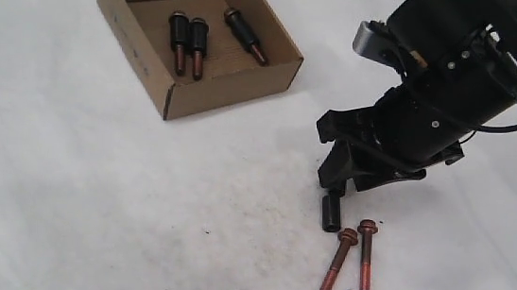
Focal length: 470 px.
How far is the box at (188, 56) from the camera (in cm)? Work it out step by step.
Real span ≈ 17.2 cm
Edge pixels: (126, 56), (301, 56)
Apparent span = 301 - 126 = 175 px
Depth = focal length * real span / apparent span = 470 * 17.2 / 175 = 46.2 cm
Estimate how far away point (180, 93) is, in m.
0.42
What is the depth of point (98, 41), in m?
0.46
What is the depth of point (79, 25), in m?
0.46
